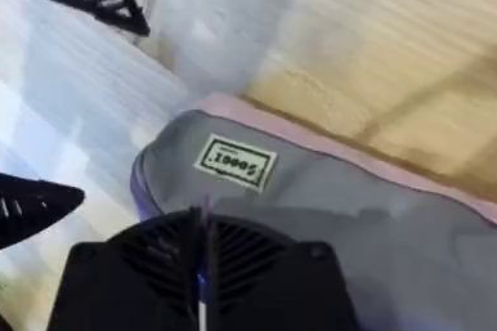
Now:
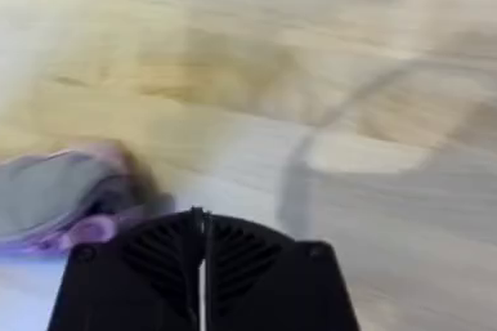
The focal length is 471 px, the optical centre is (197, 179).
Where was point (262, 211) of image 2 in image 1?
out of view
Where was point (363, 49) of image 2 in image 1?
out of view
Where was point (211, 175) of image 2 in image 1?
out of view
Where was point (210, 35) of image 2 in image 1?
out of view
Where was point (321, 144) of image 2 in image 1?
out of view
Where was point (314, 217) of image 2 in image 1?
out of view
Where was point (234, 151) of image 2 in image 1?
out of view
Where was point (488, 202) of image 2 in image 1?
out of view
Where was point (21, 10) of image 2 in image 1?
out of view
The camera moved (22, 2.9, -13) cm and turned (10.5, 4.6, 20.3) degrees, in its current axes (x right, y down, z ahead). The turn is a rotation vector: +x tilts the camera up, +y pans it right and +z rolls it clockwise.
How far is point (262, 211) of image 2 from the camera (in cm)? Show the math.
In image 1: out of view, so can't triangulate
Estimated depth ≈ 31.2 cm
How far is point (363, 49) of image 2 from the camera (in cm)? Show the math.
In image 1: out of view, so can't triangulate
Estimated depth ≈ 27.6 cm
